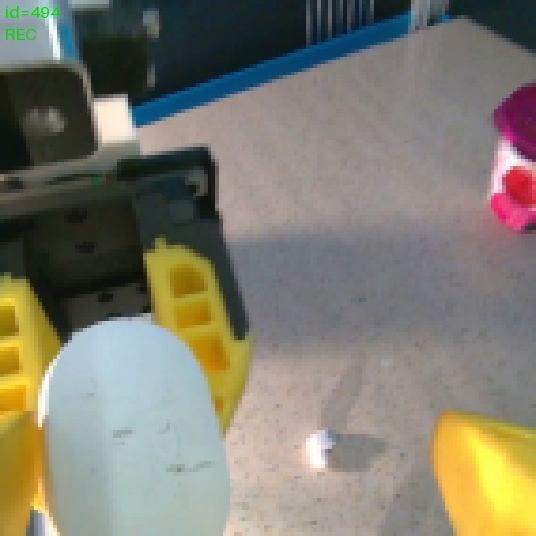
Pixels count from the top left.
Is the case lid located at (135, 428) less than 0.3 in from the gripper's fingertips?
no
